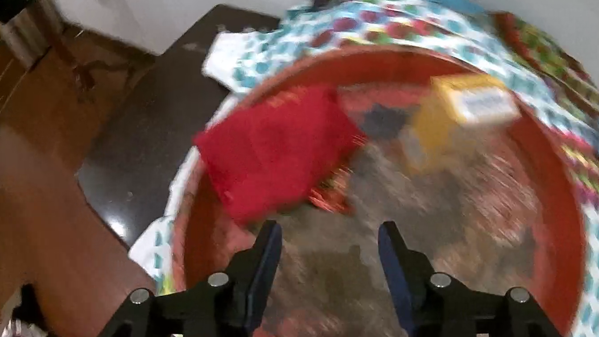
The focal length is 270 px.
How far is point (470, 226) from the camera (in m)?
0.19
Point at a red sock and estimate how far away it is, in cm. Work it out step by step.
Location: (276, 149)
Endpoints: (210, 179), (351, 120)
Size in the image = √((351 − 210)² + (179 − 120)²) = 153 px
Actual size ≈ 10.1 cm
Distance from the camera = focal length × actual size / size in the image = 270 × 10.1 / 153 = 17.8 cm
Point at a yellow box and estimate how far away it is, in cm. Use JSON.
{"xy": [462, 113], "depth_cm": 13.2}
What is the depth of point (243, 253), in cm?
9.1
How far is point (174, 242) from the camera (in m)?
0.14
